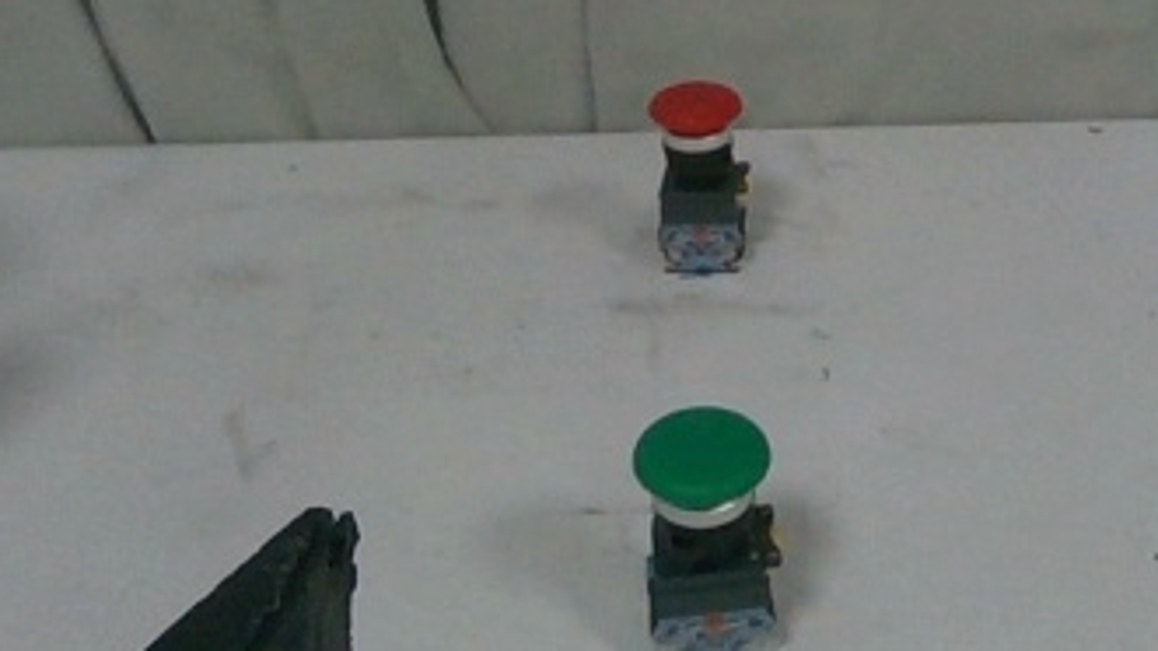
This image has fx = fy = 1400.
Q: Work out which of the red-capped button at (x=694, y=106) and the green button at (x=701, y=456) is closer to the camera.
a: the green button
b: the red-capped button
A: a: the green button
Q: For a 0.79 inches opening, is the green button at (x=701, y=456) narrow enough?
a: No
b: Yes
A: a: No
